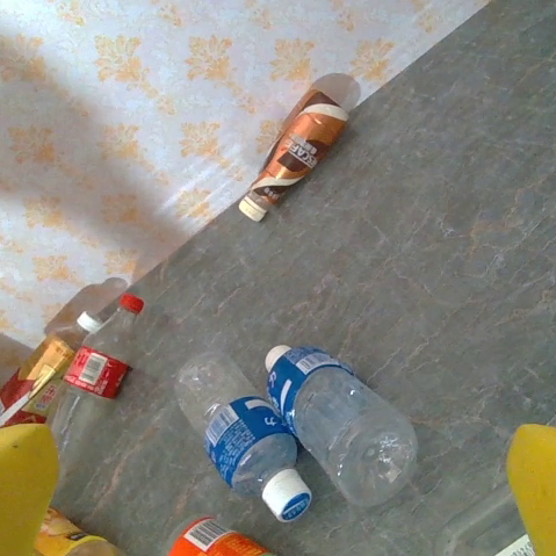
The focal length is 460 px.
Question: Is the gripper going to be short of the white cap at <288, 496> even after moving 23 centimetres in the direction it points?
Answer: nope

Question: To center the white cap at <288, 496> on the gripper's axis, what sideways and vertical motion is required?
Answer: right by 0.5 centimetres and down by 20.4 centimetres

